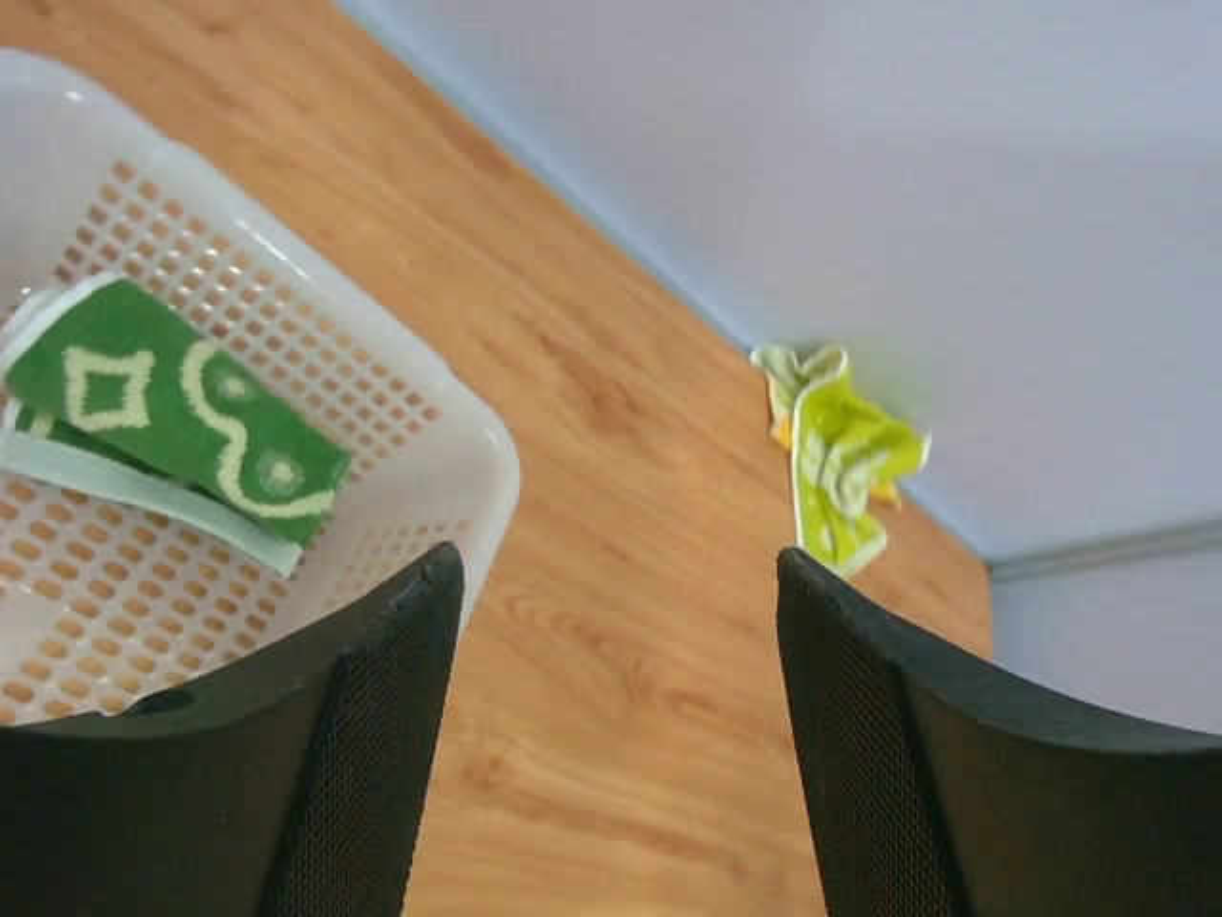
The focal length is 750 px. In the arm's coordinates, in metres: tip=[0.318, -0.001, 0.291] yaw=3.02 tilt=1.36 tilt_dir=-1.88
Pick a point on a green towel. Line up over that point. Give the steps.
Green towel: at (117, 383)
Going straight down, the gripper lands at: (218, 692)
Offset right in the image: about -0.079 m
Offset up in the image: about 0.103 m
Image right, in the arm's axes = (cos(yaw), sin(yaw)) = (cos(3.02), sin(3.02)) = (-0.993, 0.121)
Image up, in the arm's axes = (-sin(yaw), cos(yaw)) = (-0.121, -0.993)
Move = offset right * image right + offset up * image up = -0.079 * (-0.993, 0.121) + 0.103 * (-0.121, -0.993) = (0.066, -0.112) m
Target = tip + move = (0.318, -0.001) + (0.066, -0.112) = (0.384, -0.113) m
Length of the move = sqrt(0.066^2 + (-0.112)^2) = 0.130 m
Lined up before the move (within 0.02 m)? 0.130 >= 0.02, so no
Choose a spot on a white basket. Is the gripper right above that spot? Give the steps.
White basket: at (125, 602)
Going straight down, the gripper lands at: (218, 692)
Offset right in the image: about -0.048 m
Offset up in the image: about 0.032 m
Image right, in the arm's axes = (cos(yaw), sin(yaw)) = (cos(3.02), sin(3.02)) = (-0.993, 0.121)
Image up, in the arm's axes = (-sin(yaw), cos(yaw)) = (-0.121, -0.993)
Move = offset right * image right + offset up * image up = -0.048 * (-0.993, 0.121) + 0.032 * (-0.121, -0.993) = (0.044, -0.038) m
Target = tip + move = (0.318, -0.001) + (0.044, -0.038) = (0.362, -0.039) m
Length of the move = sqrt(0.044^2 + (-0.038)^2) = 0.058 m
Lined up (within 0.02 m)? 0.058 >= 0.02, so no
